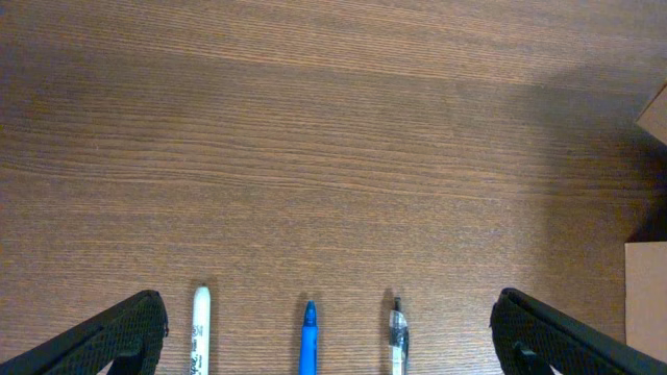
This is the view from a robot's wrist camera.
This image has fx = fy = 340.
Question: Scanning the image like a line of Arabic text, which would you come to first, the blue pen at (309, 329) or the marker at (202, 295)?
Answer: the blue pen

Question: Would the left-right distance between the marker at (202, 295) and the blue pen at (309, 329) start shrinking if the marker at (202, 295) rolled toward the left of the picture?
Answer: no

